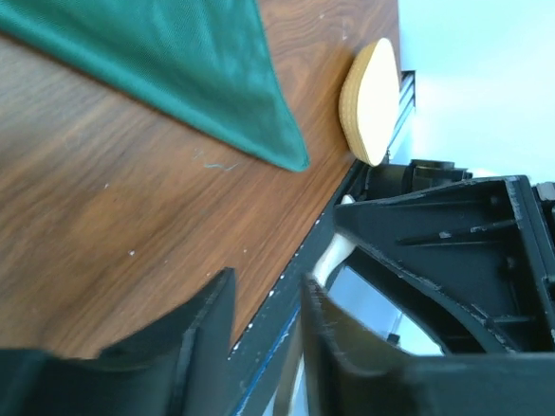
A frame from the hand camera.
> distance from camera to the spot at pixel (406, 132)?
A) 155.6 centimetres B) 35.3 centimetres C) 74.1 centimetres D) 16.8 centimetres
C
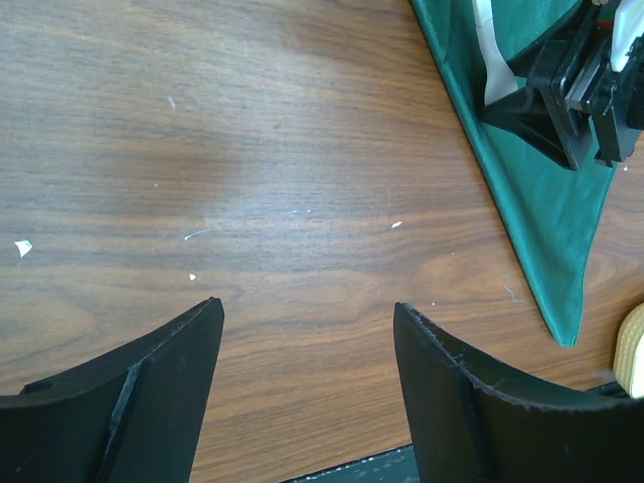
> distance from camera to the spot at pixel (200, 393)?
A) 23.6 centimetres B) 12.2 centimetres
B
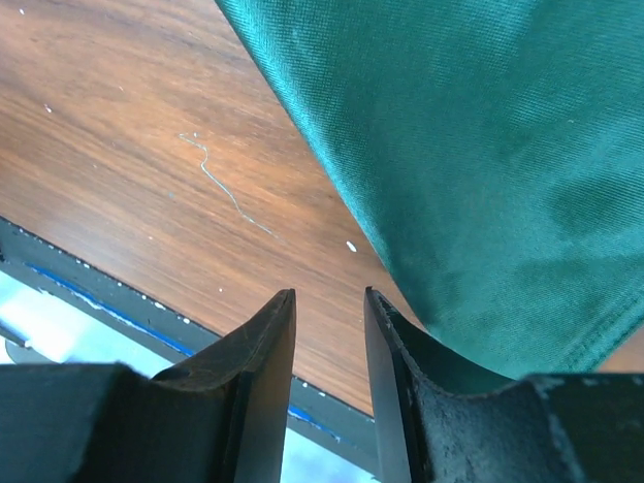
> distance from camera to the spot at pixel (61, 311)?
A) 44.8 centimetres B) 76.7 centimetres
A
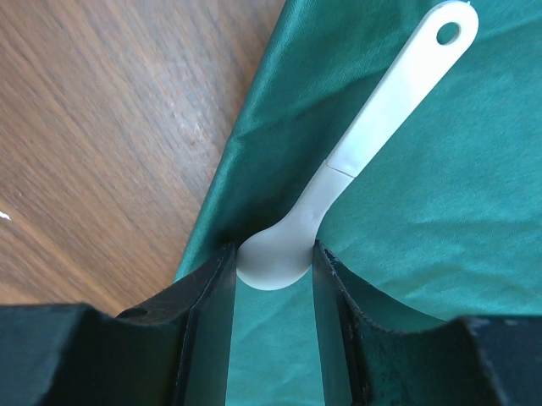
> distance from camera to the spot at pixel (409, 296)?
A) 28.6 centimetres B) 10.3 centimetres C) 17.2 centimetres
C
